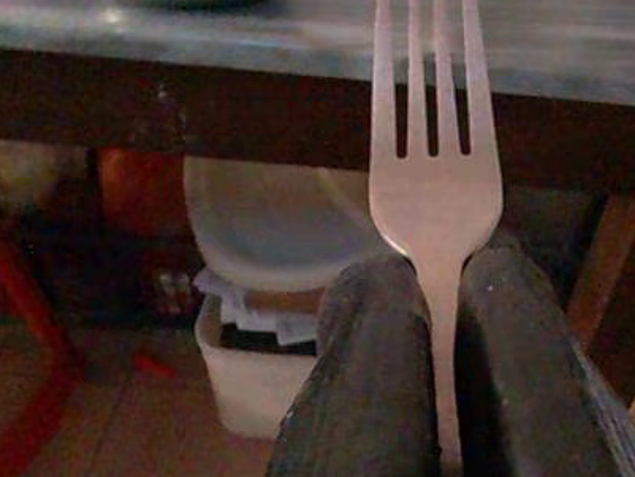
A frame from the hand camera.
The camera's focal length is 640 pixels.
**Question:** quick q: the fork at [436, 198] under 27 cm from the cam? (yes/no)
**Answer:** yes

